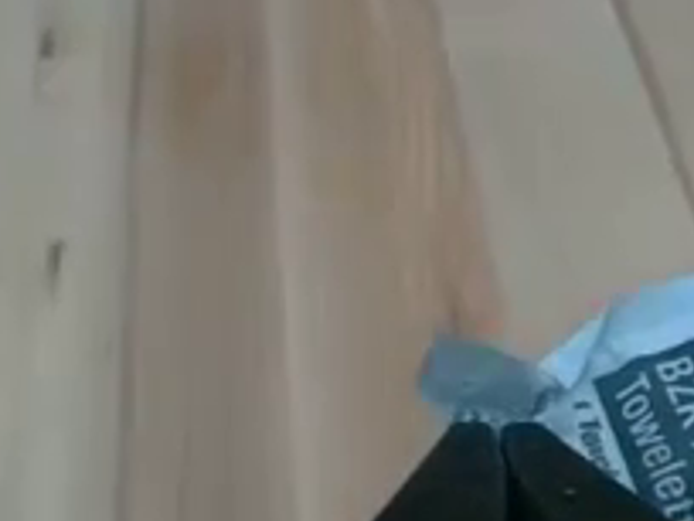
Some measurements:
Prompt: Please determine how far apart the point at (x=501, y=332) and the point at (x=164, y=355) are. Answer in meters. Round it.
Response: 0.07

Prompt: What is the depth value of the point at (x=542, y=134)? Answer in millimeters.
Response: 252

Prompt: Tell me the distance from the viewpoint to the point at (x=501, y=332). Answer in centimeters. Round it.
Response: 22

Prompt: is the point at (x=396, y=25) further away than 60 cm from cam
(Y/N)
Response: N

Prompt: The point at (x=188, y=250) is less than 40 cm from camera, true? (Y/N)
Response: Y

